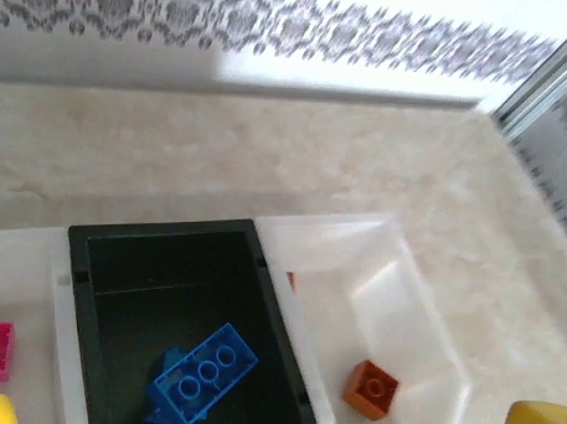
The orange lego seen at (370,391) lies, in relation to the black tray seen at (158,288), on the right side of it in the image.
direction to move the blue lego seen at (194,381) to reach the orange lego seen at (370,391), left or right: right
Vertical direction in the photo, the orange lego seen at (370,391) to the black tray seen at (158,288): up.
In image terms, the vertical direction the black tray seen at (158,288) must move to reach the blue lego seen at (194,381) is down.
